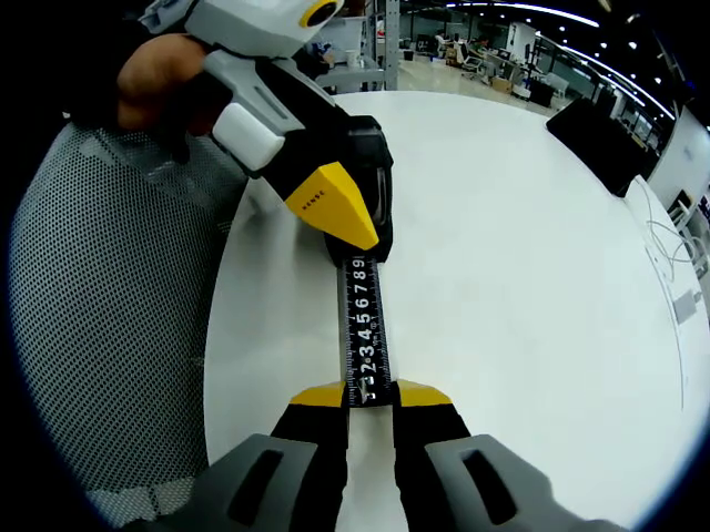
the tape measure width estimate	23 millimetres
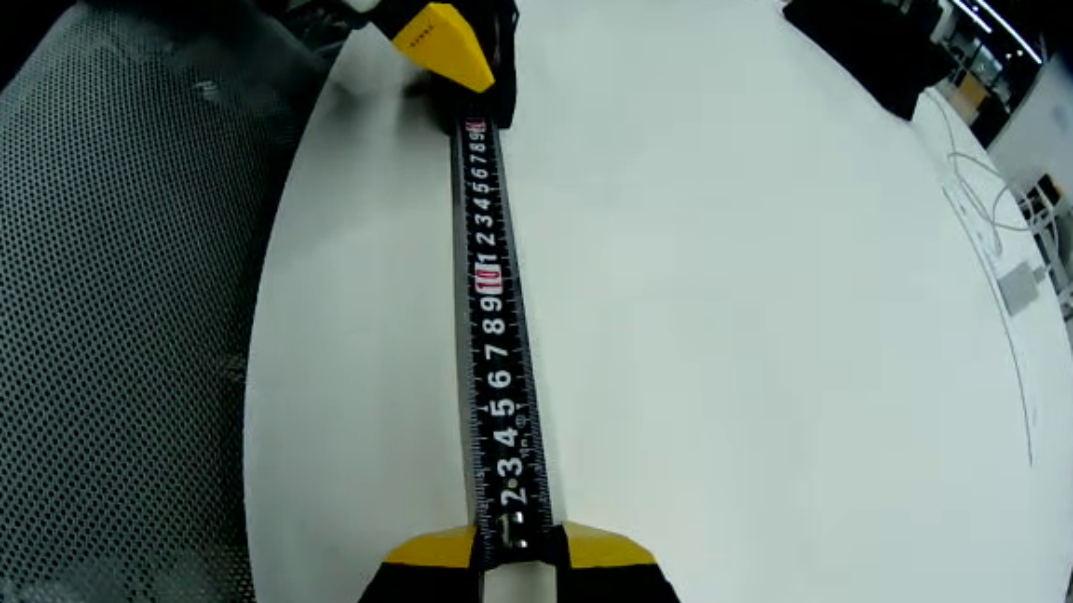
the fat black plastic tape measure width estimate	24 millimetres
